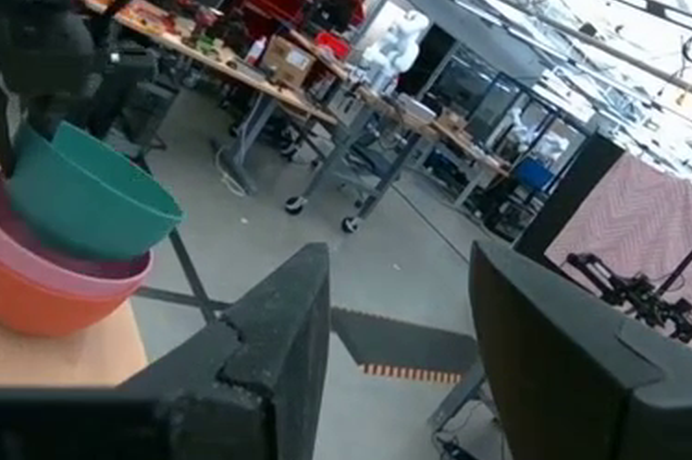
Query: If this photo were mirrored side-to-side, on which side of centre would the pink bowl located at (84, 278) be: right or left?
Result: right
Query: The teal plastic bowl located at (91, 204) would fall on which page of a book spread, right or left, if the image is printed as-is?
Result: left
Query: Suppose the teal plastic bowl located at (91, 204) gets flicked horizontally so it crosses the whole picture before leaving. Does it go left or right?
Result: right
